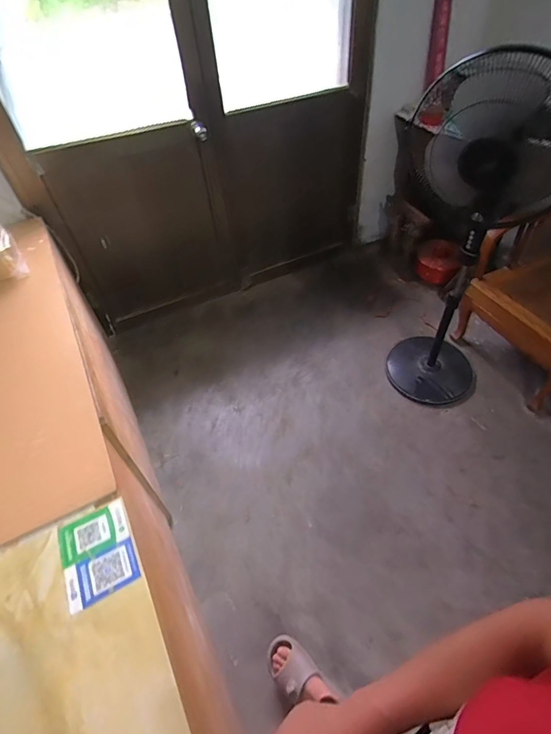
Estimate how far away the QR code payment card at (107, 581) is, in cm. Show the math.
Edges: (66, 594), (138, 559)
Actual span ≈ 14.1 cm
Span in pixels = √((138 - 66)² + (594 - 559)²) = 80 px
Focal length ≈ 400 px
Distance = focal length × actual span / span in pixels = 400 × 14.1 / 80 = 70.5 cm
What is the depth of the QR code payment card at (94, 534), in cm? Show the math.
Edges: (59, 550), (126, 517)
Actual span ≈ 14.1 cm
Span in pixels = √((126 - 59)² + (550 - 517)²) = 75 px
Distance = focal length × actual span / span in pixels = 400 × 14.1 / 75 = 75.2 cm
